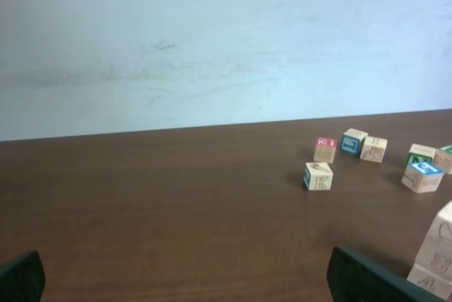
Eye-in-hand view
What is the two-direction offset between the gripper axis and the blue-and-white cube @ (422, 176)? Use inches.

Shift 12.4 inches right and 4.6 inches down.

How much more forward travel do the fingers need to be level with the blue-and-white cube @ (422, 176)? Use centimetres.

It's 26.8 centimetres.

